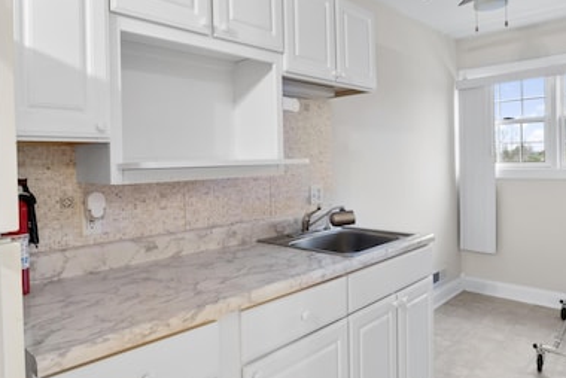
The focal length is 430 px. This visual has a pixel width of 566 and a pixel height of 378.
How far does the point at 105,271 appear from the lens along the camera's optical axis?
1.66 meters

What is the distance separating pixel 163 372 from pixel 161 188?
36.9 inches

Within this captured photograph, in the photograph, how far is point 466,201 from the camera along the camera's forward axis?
14.1ft

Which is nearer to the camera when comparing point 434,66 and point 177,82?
point 177,82

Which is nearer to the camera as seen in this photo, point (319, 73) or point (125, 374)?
point (125, 374)

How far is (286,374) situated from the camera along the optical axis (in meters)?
1.55

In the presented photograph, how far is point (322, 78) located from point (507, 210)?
286 cm

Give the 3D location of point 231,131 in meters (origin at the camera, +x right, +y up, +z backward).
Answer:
(-0.26, 0.29, -2.16)

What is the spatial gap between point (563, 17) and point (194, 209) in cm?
362

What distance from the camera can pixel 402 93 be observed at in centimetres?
360

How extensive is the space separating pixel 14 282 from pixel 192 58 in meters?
1.43

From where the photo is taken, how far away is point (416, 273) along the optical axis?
89.2 inches

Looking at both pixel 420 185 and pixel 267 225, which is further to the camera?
pixel 420 185

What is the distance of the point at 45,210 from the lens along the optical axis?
1.56 metres

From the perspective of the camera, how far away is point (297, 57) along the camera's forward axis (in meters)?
2.04

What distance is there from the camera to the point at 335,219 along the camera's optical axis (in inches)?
93.7

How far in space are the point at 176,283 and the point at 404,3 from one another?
9.49 feet

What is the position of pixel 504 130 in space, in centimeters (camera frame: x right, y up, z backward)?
(213, 58, -424)

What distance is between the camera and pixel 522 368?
2902mm

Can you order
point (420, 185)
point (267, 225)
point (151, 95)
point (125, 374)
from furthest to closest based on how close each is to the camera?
point (420, 185), point (267, 225), point (151, 95), point (125, 374)

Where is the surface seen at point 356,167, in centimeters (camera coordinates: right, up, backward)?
(53, 16, -314)

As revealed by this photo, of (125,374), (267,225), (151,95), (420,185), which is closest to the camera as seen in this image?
(125,374)

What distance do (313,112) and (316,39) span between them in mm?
673
